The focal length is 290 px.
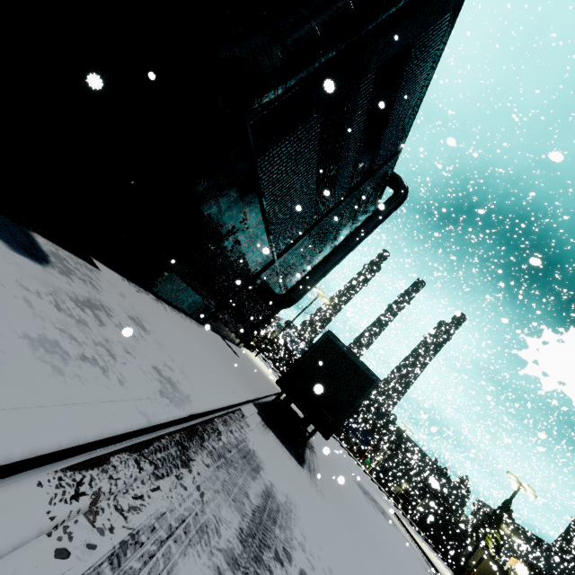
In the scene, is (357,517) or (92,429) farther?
(357,517)

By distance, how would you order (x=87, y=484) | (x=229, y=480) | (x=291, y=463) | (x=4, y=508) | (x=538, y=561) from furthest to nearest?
1. (x=538, y=561)
2. (x=291, y=463)
3. (x=229, y=480)
4. (x=87, y=484)
5. (x=4, y=508)

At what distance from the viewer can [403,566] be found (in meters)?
11.4

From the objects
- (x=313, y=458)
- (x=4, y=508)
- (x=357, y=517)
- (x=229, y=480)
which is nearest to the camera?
(x=4, y=508)

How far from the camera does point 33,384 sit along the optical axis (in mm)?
2297

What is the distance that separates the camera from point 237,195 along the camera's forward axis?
30.4 feet

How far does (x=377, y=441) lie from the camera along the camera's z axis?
54531 millimetres

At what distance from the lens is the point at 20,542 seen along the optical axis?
1630 millimetres

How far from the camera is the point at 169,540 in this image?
264cm

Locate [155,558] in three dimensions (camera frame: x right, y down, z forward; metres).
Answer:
(-1.08, 2.23, 2.37)

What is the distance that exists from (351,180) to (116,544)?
624 inches

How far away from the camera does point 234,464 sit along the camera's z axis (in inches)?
203

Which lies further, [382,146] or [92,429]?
[382,146]

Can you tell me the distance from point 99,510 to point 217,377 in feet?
19.1

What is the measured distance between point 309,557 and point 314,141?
36.6ft

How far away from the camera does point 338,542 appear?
676 cm

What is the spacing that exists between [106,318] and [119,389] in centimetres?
172

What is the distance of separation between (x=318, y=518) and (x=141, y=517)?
5910mm

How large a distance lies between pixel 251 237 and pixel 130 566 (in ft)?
34.6

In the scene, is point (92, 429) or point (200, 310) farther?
point (200, 310)

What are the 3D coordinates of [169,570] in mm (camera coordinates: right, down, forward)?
(-978, 2338, 2379)

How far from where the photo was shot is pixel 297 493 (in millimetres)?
7023

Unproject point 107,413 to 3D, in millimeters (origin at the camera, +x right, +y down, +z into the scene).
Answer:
(-1696, 1189, 2707)
